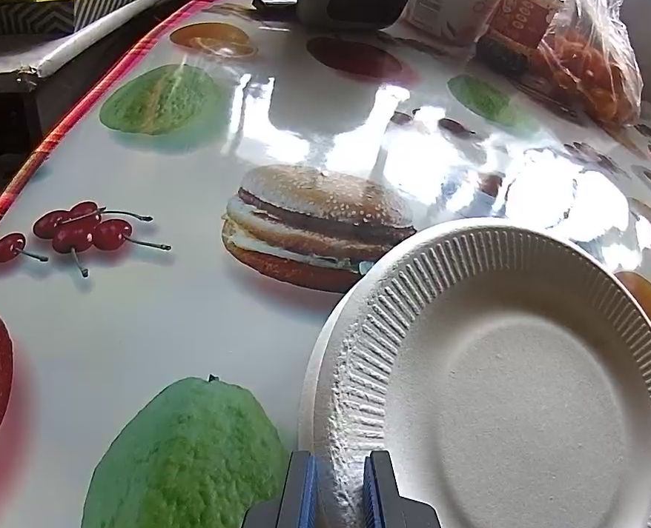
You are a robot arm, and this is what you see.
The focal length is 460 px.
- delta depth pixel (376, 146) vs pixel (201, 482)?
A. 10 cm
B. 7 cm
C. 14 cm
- C
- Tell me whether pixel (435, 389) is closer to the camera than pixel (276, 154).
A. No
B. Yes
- B
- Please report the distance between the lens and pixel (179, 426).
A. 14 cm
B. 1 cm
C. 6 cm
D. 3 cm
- A
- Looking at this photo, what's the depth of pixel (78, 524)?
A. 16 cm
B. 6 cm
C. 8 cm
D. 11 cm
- D
